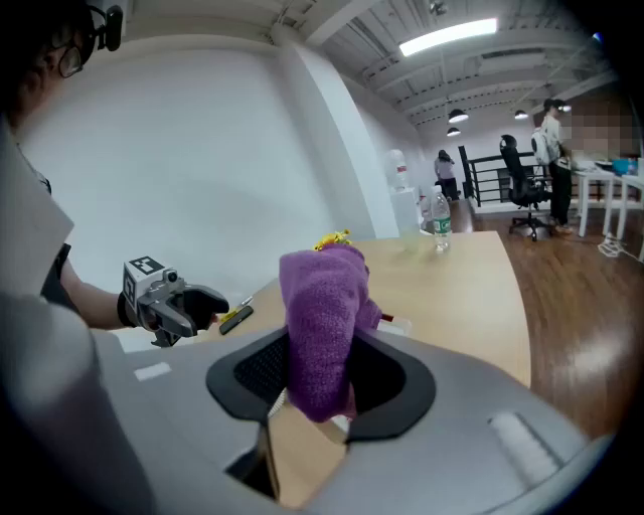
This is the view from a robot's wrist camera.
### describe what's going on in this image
A gripper holds a soft purple item over a light wood table in an office-like room, with a person wearing glasses at the left and other people in the background.

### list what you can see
A purple fabric item, a clear plastic bottle with a green label, a wooden table, a second handheld gripper with a square marker, a black office chair, white desks, a water dispenser and a few people.

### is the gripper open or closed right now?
It's closed around a fuzzy purple item, with the jaws held apart by it.

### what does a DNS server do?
It translates domain names into IP addresses so computers can find each other on a network.

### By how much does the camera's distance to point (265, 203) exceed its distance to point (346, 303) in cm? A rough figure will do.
The depth of point (265, 203) exceeds that of point (346, 303) by 77 cm.

